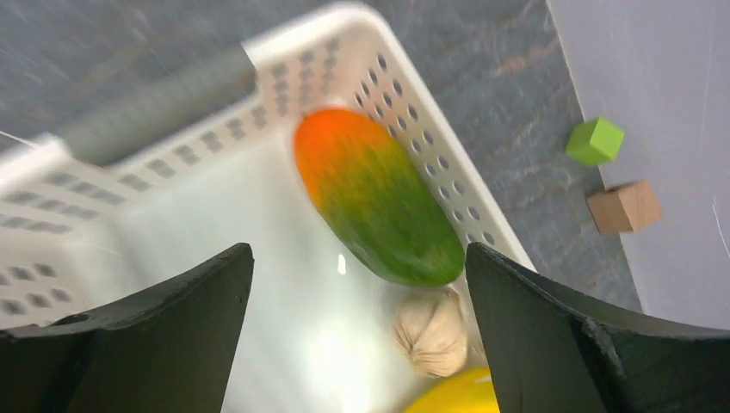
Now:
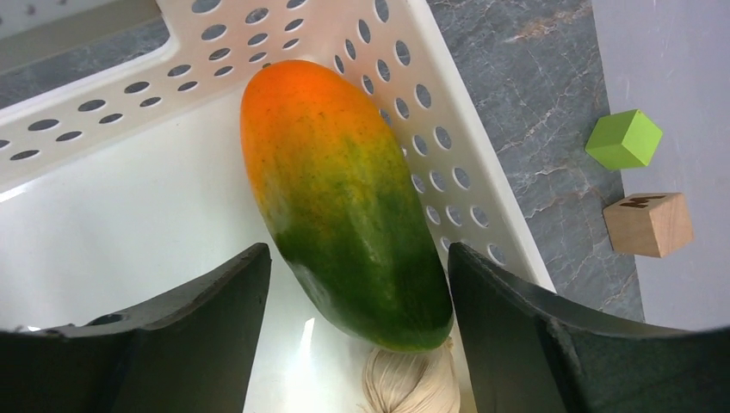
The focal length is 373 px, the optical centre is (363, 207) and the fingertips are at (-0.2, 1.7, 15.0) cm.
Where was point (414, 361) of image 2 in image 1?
[429, 303]
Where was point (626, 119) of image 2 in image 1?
[592, 124]
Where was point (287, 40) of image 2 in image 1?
[325, 86]
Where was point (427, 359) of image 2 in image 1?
[438, 301]
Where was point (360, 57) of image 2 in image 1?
[371, 92]
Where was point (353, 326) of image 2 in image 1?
[392, 272]
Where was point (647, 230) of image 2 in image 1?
[620, 210]
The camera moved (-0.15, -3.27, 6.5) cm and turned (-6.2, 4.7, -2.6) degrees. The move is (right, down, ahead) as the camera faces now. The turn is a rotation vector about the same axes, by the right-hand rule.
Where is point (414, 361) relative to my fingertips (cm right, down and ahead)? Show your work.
Match in image 1: (429, 303)
Lens distortion: small
Corrected for the turn = (429, 303) rotated by (6.2, -4.7, 2.6) degrees = (393, 262)
Shift in y = 262 - 361 = -99 px
Pixels from centre = 262 - 207 = 55 px
Depth = (focal length * move down - pixels from centre * move ahead) / shift = (373 * (-3.27) - 55 * 6.5) / (-99) = (-1219.71 - 357.5) / (-99) = -1577.21 / (-99) = 15.9 cm
Right of the camera = (x - centre x) * depth / focal length = (414 - 363) * 15.9 / 373 = 2.2 cm
Down from the camera = (y - centre y) * depth / focal length = (361 - 207) * 15.9 / 373 = 6.6 cm
Offset = (right, down, depth) - fingertips = (2.2, 6.6, 15.9) - (-0.2, 1.7, 15.0) = (2.4, 4.9, 0.9) cm
Between the fingers? no
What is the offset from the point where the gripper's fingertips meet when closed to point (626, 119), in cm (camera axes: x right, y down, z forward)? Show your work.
Match in image 1: (592, 124)
Lens distortion: small
Corrected for the turn = (592, 124) rotated by (6.2, -4.7, 2.6) degrees = (562, 95)
Shift in x = 562 - 626 = -64 px
Pixels from centre = 562 - 363 = 199 px
Depth = (focal length * move right - pixels from centre * move ahead) / shift = (373 * (-0.15) - 199 * 6.5) / (-64) = (-55.95 - 1293.5) / (-64) = -1349.45 / (-64) = 21.1 cm
Right of the camera ≈ 15.1 cm
Down from the camera ≈ -5.1 cm
Offset = (right, down, depth) - fingertips = (15.1, -5.1, 21.1) - (-0.2, 1.7, 15.0) = (15.3, -6.8, 6.1) cm
Between the fingers? no
